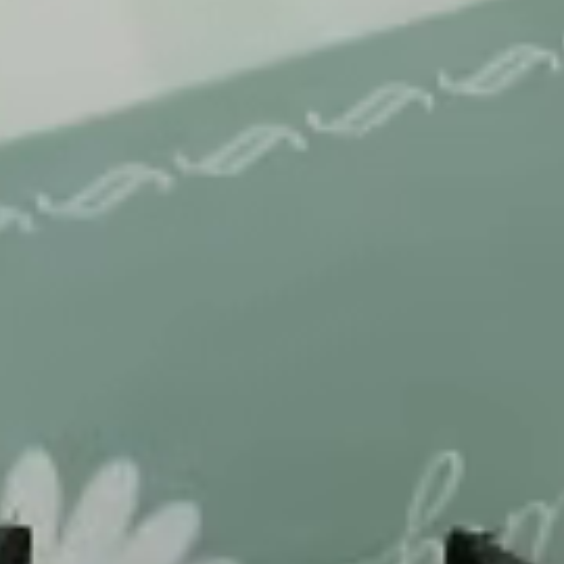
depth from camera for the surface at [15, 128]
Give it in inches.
14.0 in

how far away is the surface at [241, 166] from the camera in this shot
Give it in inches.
14.5 in

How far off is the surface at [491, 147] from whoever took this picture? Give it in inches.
15.0 in

